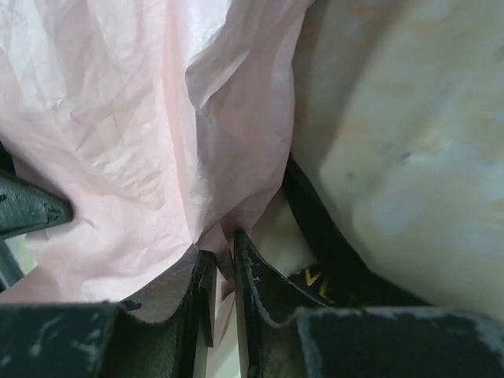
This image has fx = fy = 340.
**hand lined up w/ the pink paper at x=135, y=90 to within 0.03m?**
No

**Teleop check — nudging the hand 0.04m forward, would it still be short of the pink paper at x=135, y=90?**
Yes

